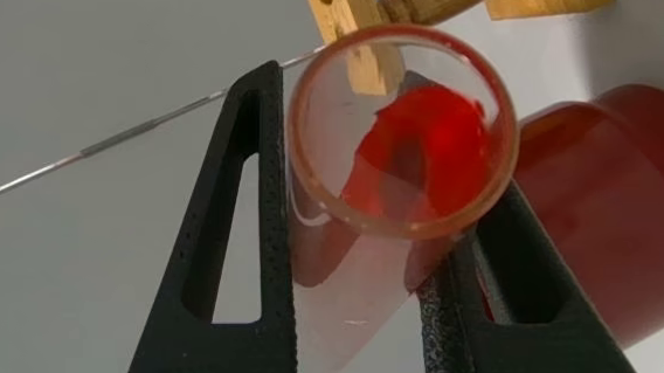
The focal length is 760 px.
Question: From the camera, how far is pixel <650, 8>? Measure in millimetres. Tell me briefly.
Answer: Looks like 238 millimeters.

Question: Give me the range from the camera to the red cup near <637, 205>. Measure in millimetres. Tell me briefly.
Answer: Around 223 millimeters.

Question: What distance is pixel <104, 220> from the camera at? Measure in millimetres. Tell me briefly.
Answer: Roughly 430 millimeters from the viewpoint.

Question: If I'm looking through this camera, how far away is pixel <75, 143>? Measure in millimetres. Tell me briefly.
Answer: It's 417 millimeters away.

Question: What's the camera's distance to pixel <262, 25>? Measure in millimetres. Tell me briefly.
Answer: Approximately 435 millimeters.

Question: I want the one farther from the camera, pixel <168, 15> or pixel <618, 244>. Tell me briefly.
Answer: Pixel <168, 15> is further away.

